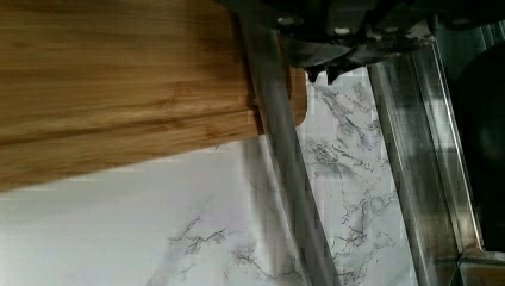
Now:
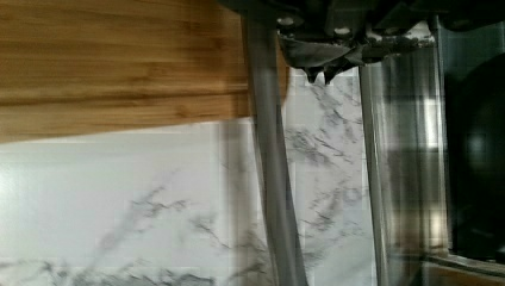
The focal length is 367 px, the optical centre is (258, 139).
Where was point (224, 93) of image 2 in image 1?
[248, 109]
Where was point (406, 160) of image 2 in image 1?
[424, 161]
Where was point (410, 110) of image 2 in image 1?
[420, 111]
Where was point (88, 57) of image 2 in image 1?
[113, 82]
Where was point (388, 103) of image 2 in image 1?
[397, 107]
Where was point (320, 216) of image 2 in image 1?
[353, 230]
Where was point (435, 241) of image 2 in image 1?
[467, 240]
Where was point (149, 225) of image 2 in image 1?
[190, 263]
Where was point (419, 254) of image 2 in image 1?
[454, 255]
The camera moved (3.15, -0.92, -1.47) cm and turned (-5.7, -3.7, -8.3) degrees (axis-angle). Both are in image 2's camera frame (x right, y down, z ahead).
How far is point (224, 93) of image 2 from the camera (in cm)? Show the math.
Same point in image 1: (248, 109)
Lens distortion: small
Without the rotation = (248, 109) rotated by (5.7, 3.7, 8.3) degrees = (279, 72)
Disparity in x = 279 − 224 = 55 px
Pixels from centre = 279 − 258 = 21 px
Depth = (focal length × move right − pixels from centre × move ahead) / disparity = (367 × 3.15 − 21 × (-1.47)) / 55 = (1156.05 − (-30.87)) / 55 = 1186.92 / 55 = 21.6 cm
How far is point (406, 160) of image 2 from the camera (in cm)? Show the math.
Same point in image 1: (424, 161)
Lens distortion: small
Without the rotation = (424, 161) rotated by (5.7, 3.7, 8.3) degrees = (450, 151)
Disparity in x = 450 − 406 = 44 px
Pixels from centre = 450 − 258 = 192 px
Depth = (focal length × move right − pixels from centre × move ahead) / disparity = (367 × 3.15 − 192 × (-1.47)) / 44 = (1156.05 − (-282.24)) / 44 = 1438.29 / 44 = 32.7 cm
